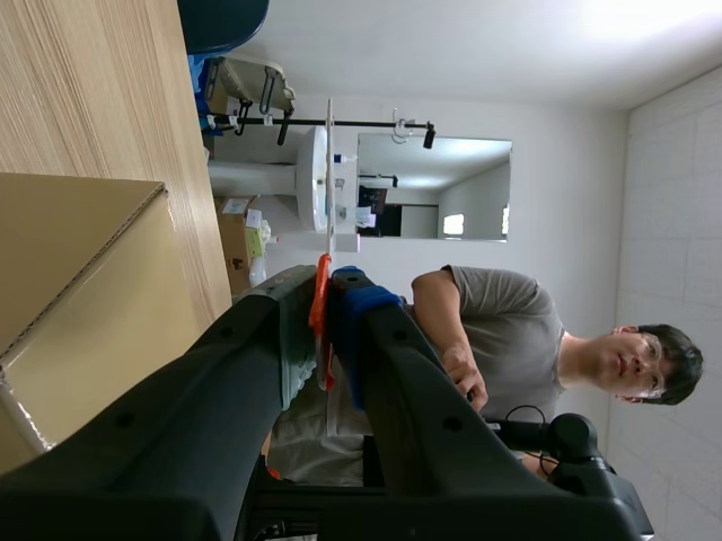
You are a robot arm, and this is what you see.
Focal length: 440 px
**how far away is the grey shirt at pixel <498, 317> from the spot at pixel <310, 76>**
1.68 m.

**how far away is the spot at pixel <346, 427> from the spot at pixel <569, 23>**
1.60 m.

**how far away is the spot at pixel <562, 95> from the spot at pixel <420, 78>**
0.75 m.

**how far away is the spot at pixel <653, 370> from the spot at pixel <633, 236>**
1.72 m.

